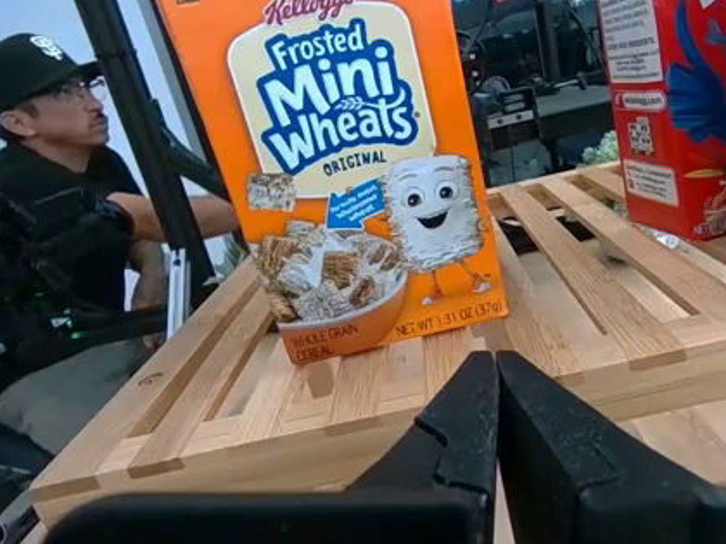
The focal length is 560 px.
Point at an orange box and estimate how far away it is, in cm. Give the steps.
Location: (318, 49)
Edges: (219, 166), (469, 116)
Size in the image = sqrt((469 - 219)**2 + (166 - 116)**2) = 255 px
Physical size ~ 7.4 cm
Distance = focal length * physical size / size in the image = 560 * 7.4 / 255 = 16.3 cm
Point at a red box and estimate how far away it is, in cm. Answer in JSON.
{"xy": [664, 2], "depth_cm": 18.1}
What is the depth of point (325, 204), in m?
0.169
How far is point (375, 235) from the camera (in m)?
0.173
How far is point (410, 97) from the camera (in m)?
0.160
